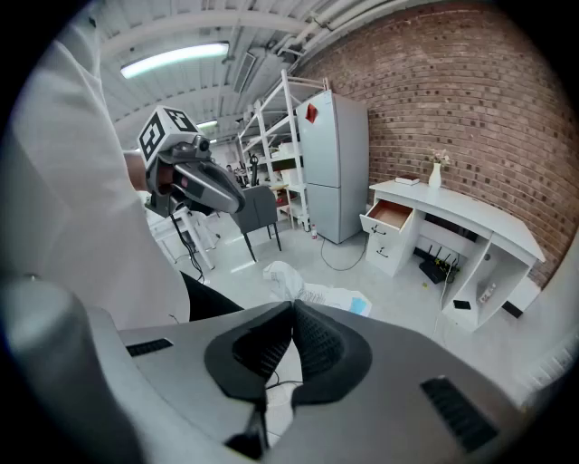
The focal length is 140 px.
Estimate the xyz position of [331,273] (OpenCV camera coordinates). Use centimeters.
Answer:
(45.8, 46.5, 141.2)

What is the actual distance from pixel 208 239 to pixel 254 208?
1.332m

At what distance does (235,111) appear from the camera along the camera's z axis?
4291mm

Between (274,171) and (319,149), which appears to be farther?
(274,171)

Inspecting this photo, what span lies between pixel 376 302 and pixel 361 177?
1388mm

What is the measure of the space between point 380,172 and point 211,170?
6.321 feet

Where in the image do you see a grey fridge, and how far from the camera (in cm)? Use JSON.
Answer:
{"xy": [331, 169], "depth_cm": 133.8}

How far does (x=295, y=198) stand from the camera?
9.327ft

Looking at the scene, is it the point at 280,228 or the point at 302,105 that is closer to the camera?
the point at 302,105

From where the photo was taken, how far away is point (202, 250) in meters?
1.586

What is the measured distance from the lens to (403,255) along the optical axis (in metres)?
1.056

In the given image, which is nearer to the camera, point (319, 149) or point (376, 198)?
point (376, 198)

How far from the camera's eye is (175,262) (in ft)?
6.517

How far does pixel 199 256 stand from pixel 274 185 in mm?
1924

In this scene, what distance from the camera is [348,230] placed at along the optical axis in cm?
175.7

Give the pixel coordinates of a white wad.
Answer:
(282, 276)

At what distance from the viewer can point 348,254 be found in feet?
5.296

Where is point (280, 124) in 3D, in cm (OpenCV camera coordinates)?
(-13.2, -152.5, 170.0)

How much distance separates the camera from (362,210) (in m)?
1.788
